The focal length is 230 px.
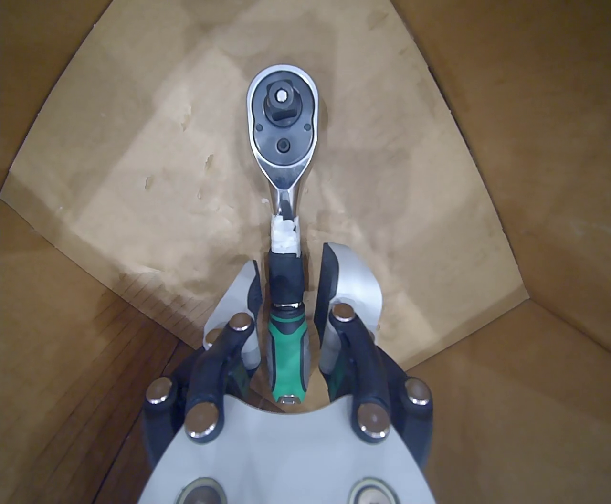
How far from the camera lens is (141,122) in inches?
4.24

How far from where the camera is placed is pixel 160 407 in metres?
0.062

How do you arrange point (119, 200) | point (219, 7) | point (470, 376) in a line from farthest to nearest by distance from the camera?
point (470, 376)
point (119, 200)
point (219, 7)

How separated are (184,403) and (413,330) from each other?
15.9 centimetres

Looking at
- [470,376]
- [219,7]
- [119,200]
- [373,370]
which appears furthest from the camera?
[470,376]

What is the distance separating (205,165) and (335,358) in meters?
0.110

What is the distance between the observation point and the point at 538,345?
142 mm

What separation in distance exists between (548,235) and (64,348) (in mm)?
247

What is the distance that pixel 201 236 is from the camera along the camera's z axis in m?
0.135

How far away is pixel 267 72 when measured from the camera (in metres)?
0.087

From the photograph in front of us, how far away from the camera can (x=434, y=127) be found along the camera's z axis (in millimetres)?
117

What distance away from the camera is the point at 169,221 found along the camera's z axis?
13.0 cm

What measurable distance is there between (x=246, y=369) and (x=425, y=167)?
0.134 metres

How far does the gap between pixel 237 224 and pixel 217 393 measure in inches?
3.54

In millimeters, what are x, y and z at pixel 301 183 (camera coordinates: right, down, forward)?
(2, -37, 126)

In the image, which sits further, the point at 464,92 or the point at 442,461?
the point at 442,461

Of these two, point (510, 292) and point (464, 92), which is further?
point (510, 292)

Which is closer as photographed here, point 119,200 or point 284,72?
point 284,72

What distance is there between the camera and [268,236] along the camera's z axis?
0.137m

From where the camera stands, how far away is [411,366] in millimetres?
186

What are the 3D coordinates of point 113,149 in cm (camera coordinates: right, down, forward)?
(-9.4, -5.2, 11.2)

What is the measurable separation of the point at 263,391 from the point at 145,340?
0.331 ft

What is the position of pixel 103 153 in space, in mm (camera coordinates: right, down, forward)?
(-99, -51, 112)
